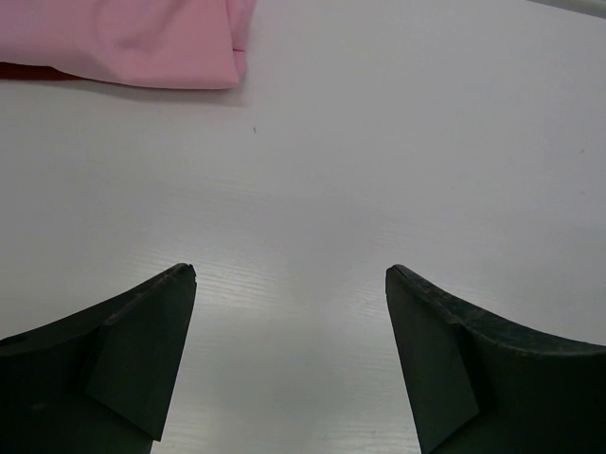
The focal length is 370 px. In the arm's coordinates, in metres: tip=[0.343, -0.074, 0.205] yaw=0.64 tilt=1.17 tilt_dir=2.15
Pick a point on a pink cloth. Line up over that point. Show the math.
Pink cloth: pixel (142, 43)
Going straight down, the gripper lands at: (270, 309)
Offset right in the picture ≈ -0.120 m
Offset up in the picture ≈ 0.225 m
Picture right, in the arm's axes = (cos(yaw), sin(yaw)) = (cos(0.64), sin(0.64)) = (0.802, 0.597)
Picture up, in the arm's axes = (-sin(yaw), cos(yaw)) = (-0.597, 0.802)
Move = offset right × picture right + offset up × picture up = -0.120 × (0.802, 0.597) + 0.225 × (-0.597, 0.802) = (-0.231, 0.109) m
Target = tip + move = (0.343, -0.074) + (-0.231, 0.109) = (0.112, 0.035) m
Length of the move = √((-0.231)² + 0.109²) = 0.255 m
Lined up before the move (within 0.02 m)? 0.255 ≥ 0.02, so no
